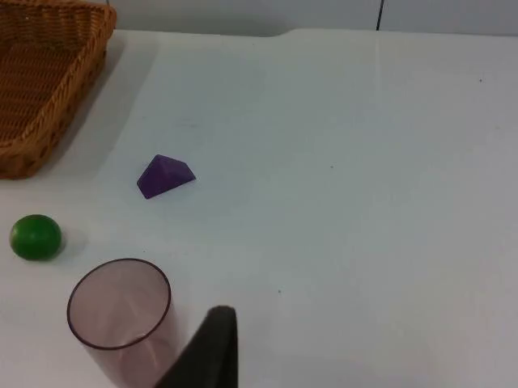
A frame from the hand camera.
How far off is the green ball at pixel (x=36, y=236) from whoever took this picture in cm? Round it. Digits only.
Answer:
45
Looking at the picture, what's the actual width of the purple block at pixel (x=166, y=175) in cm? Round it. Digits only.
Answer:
4
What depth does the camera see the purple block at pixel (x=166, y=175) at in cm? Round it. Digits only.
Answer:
51
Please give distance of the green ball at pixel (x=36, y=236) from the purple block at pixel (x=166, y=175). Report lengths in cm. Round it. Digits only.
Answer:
14
